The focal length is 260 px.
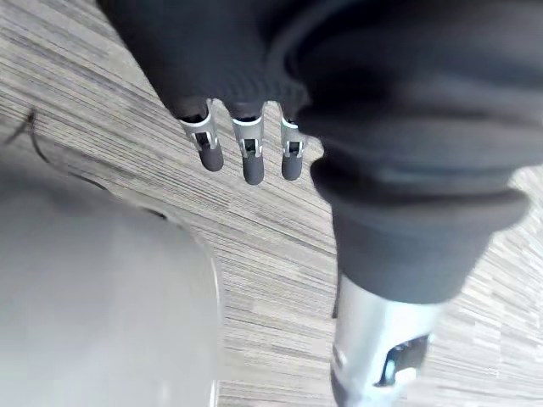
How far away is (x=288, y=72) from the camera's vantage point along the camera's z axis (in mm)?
69

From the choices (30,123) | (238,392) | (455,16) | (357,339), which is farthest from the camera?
(238,392)

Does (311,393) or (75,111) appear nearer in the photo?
(75,111)

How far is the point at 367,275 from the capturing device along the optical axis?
6.7 cm

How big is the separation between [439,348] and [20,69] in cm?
140.0

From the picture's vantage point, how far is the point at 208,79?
80 millimetres

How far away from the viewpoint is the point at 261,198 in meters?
0.650

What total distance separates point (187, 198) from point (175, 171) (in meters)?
0.063

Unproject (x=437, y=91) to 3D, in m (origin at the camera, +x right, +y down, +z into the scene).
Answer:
(0.028, -0.022, 0.046)

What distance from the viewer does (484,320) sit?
114.9cm

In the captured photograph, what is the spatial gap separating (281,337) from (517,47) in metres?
0.688

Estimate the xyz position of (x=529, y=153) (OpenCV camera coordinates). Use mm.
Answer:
(44, -10, 45)

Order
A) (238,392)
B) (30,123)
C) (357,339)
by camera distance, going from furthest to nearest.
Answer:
(238,392) → (30,123) → (357,339)

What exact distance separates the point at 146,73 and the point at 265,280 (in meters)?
0.589

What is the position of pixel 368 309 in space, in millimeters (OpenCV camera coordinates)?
(25, 26, 70)

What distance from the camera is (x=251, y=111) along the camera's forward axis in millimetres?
133

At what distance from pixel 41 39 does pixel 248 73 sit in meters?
0.637

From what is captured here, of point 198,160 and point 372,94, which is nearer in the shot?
point 372,94

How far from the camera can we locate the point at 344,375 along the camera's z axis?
3.26 inches

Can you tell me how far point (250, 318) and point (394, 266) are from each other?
59.9cm

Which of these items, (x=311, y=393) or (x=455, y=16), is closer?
(x=455, y=16)

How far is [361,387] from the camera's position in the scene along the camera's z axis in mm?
78

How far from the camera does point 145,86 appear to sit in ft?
1.766
